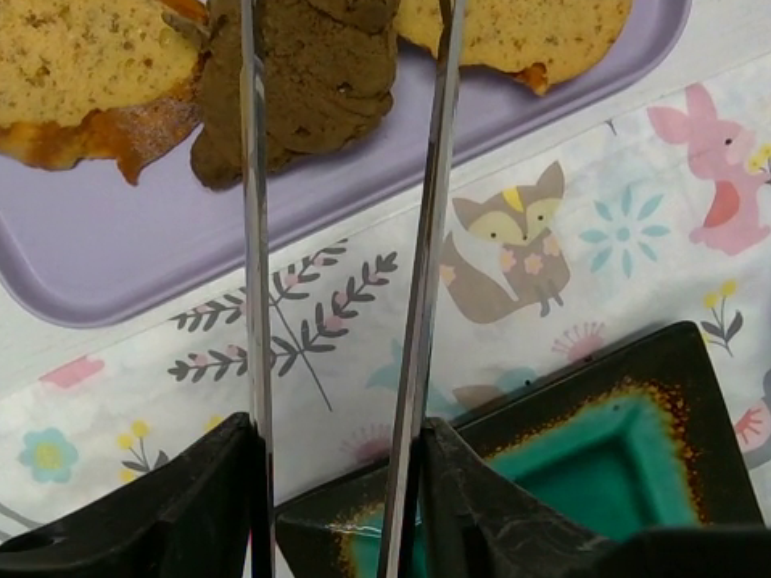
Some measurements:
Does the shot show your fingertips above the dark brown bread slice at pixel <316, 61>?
no
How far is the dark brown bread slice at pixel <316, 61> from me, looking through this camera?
207 mm
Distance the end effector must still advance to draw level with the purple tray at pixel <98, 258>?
121 mm
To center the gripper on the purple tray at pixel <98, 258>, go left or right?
left
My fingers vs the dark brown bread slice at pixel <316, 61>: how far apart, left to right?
left: 10 mm
